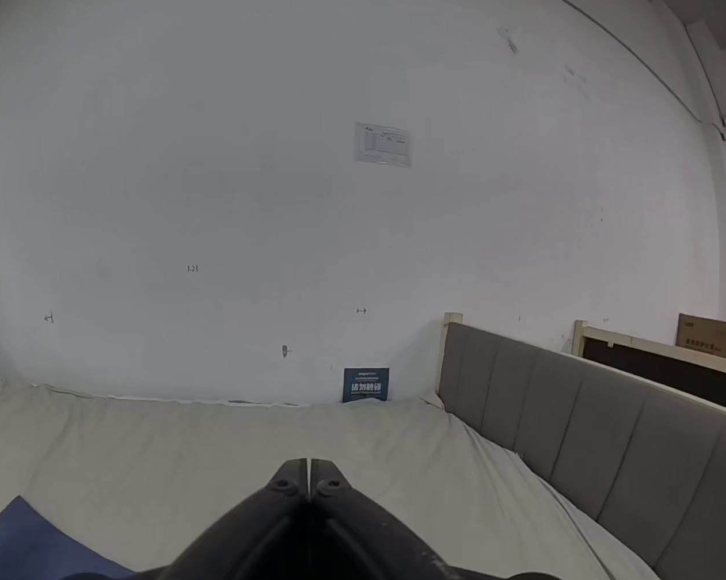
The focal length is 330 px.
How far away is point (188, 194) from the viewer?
3.326ft

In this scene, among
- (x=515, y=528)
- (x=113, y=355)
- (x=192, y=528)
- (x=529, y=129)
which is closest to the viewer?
(x=192, y=528)

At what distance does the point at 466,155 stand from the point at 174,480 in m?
1.488

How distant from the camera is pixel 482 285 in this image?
1.326 m

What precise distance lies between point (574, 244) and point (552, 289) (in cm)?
28.5

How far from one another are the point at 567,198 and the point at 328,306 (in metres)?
1.325

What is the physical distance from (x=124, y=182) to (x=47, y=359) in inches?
31.00

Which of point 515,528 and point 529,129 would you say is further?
point 529,129

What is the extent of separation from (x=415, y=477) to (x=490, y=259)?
38.28 inches

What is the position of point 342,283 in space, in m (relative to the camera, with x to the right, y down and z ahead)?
(-0.072, -0.024, 1.173)

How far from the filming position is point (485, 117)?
131.3cm

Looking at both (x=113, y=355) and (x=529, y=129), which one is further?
(x=529, y=129)

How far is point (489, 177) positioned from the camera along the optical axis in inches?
51.99

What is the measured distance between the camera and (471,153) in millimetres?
1296

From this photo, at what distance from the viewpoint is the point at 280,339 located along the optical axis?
1119mm

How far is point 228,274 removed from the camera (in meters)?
1.064

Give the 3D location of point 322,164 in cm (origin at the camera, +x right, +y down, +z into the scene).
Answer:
(-13.8, -46.1, 113.7)

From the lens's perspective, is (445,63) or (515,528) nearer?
(515,528)

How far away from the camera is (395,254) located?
1221mm

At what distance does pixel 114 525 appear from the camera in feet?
1.111

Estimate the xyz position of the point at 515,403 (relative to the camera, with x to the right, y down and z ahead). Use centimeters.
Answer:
(39.4, 27.5, 74.4)

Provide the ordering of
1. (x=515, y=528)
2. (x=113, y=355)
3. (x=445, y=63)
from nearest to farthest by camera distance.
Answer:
(x=515, y=528)
(x=113, y=355)
(x=445, y=63)

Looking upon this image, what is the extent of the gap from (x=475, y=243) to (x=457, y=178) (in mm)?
275
